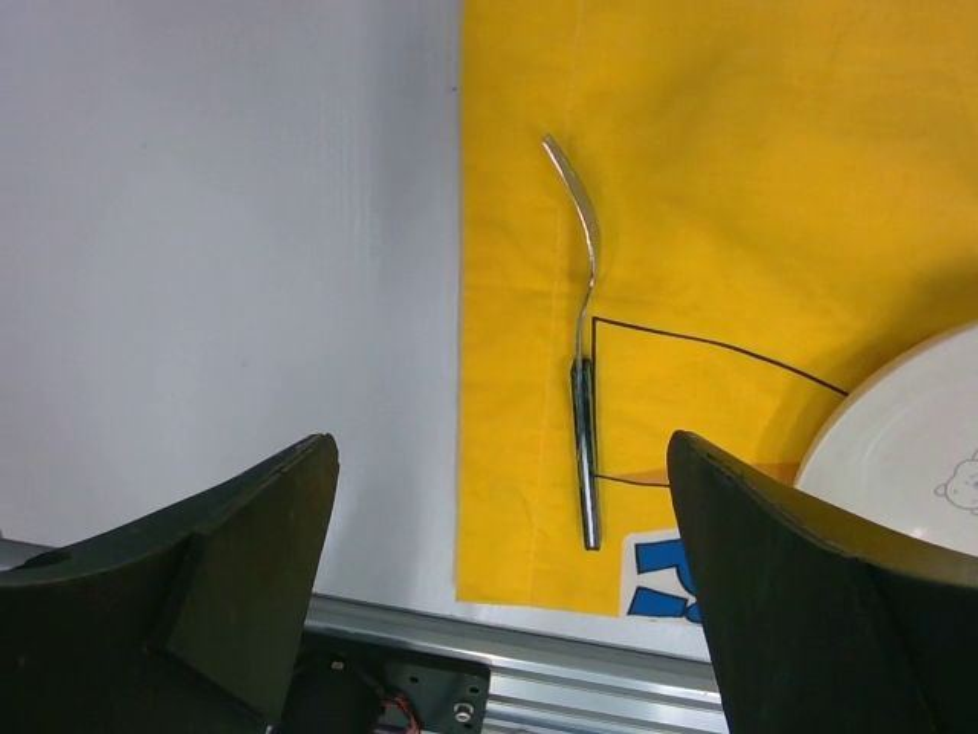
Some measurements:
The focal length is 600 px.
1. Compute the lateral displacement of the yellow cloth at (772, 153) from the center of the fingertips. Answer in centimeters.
For the yellow cloth at (772, 153): 10.5 centimeters to the right.
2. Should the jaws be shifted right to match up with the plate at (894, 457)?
yes
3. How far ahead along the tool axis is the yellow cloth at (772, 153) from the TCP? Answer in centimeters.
13.2 centimeters ahead.
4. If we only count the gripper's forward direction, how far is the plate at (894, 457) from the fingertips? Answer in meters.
Looks like 0.069 meters.
